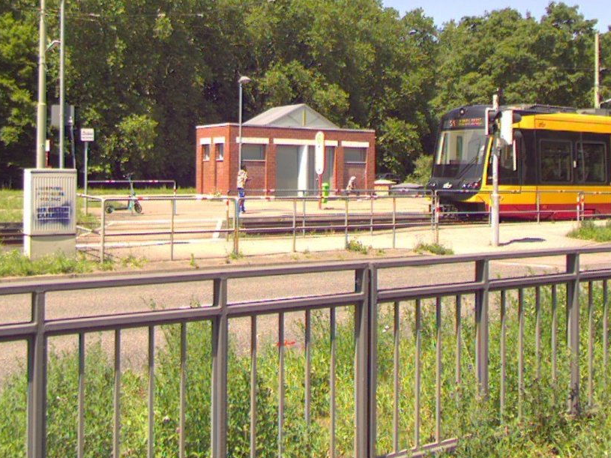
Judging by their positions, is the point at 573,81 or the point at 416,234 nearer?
the point at 416,234

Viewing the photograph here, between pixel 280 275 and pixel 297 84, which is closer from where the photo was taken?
pixel 280 275

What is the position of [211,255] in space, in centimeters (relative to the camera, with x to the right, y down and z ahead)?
(-161, 44, 1241)

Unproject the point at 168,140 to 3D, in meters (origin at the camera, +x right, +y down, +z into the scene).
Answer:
(-11.31, -6.96, 59.67)

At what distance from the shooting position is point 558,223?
20225mm

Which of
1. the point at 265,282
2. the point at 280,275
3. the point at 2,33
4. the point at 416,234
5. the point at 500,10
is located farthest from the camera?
the point at 500,10

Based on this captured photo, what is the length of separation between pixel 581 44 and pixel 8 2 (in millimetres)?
46075

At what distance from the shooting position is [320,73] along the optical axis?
228 feet

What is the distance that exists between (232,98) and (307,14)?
1117 centimetres

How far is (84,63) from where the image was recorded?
2016 inches

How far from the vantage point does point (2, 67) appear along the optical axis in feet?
158

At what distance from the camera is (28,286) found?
9762mm

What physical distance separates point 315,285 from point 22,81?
45134mm

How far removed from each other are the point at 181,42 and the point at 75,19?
8.46m

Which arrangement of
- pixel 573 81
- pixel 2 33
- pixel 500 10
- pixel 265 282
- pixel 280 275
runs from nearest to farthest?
pixel 265 282 → pixel 280 275 → pixel 2 33 → pixel 573 81 → pixel 500 10

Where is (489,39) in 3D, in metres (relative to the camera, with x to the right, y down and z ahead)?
(16.00, -16.04, 65.98)

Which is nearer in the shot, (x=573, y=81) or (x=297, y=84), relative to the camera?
(x=573, y=81)

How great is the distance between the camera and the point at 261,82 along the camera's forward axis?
65805mm

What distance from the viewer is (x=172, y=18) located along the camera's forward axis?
55471 mm

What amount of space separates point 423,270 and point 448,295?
2664 mm

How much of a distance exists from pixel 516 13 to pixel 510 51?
6.83 meters

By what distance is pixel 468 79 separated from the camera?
64.2 meters

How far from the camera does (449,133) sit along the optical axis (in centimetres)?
2360
